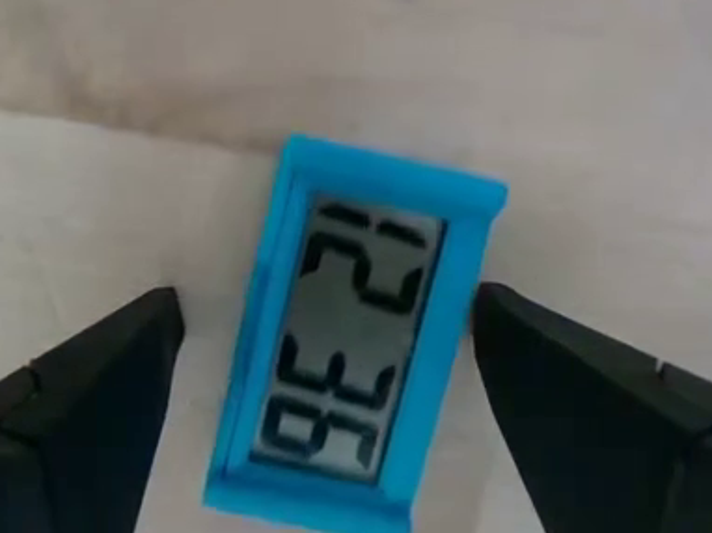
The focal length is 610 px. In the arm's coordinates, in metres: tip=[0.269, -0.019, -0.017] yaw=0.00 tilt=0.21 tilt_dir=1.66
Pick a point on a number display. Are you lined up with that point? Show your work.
Number display: at (360, 338)
Where the gripper would land: (330, 315)
Offset right in the image: about 0.003 m
Offset up in the image: about 0.001 m
Image right, in the arm's axes = (cos(yaw), sin(yaw)) = (cos(0.00), sin(0.00)) = (1.000, 0.000)
Image up, in the arm's axes = (-sin(yaw), cos(yaw)) = (0.000, 1.000)
Move = offset right * image right + offset up * image up = 0.003 * (1.000, 0.000) + 0.001 * (0.000, 1.000) = (0.003, 0.001) m
Target = tip + move = (0.269, -0.019) + (0.003, 0.001) = (0.272, -0.018) m
Distance to move = sqrt(0.003^2 + 0.001^2) = 0.003 m
Lined up (within 0.02 m)? 0.003 < 0.02, so yes
